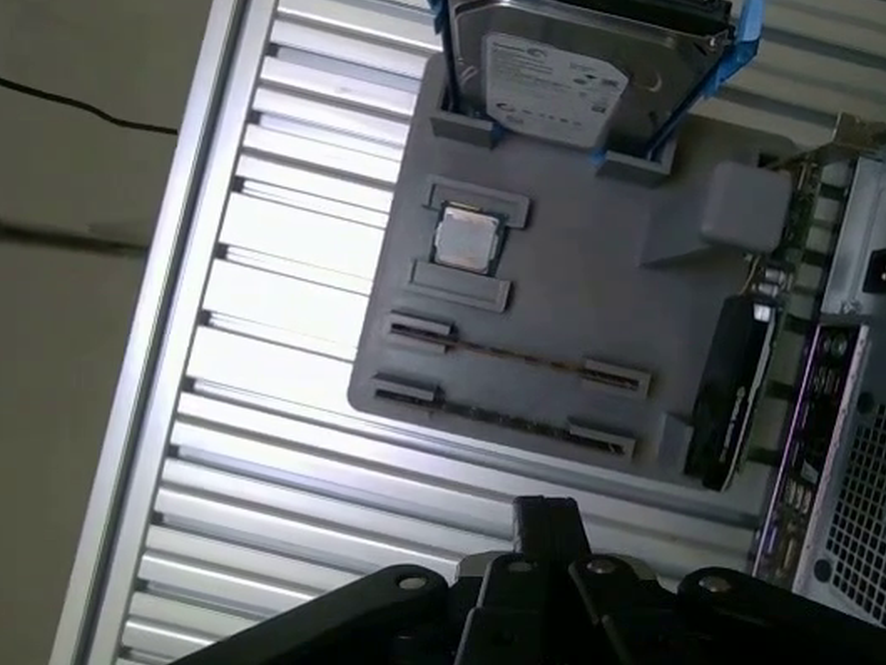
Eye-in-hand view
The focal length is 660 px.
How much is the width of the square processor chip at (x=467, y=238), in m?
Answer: 0.035m
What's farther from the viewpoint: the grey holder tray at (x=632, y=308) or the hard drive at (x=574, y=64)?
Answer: the grey holder tray
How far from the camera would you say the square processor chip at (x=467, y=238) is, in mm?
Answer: 360mm
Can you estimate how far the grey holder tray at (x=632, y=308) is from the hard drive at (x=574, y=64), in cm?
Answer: 15.1cm
